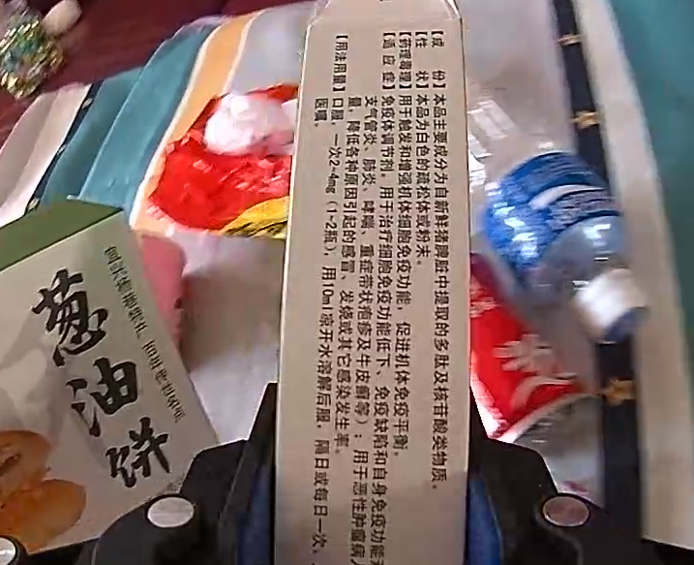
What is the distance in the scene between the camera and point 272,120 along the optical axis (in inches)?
15.82

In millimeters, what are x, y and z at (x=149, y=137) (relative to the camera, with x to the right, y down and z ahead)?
(-198, -143, 561)

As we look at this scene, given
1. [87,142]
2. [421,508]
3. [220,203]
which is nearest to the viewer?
[421,508]

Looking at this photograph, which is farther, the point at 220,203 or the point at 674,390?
the point at 220,203

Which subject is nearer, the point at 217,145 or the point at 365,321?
the point at 365,321

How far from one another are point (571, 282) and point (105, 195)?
44.3 cm

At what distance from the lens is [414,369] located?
0.091 meters

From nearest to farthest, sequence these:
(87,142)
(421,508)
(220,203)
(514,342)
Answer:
1. (421,508)
2. (514,342)
3. (220,203)
4. (87,142)

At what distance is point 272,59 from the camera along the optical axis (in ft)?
1.777

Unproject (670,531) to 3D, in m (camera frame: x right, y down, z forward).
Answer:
(0.143, 0.113, 0.222)

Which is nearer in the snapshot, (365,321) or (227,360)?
(365,321)

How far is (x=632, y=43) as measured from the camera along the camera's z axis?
0.370 meters

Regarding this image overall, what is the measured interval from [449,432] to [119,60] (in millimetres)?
858

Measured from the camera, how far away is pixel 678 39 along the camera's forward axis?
13.87 inches

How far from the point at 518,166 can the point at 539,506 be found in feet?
0.753

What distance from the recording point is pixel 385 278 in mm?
94

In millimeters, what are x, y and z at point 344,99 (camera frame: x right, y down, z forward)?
(-1, -32, 102)

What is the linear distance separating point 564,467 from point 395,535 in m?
0.203

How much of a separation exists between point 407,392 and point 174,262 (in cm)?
31.0

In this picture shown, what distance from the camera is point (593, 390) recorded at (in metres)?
0.272

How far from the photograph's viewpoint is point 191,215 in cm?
42.8

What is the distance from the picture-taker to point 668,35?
14.08 inches

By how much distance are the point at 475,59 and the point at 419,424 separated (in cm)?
39.7
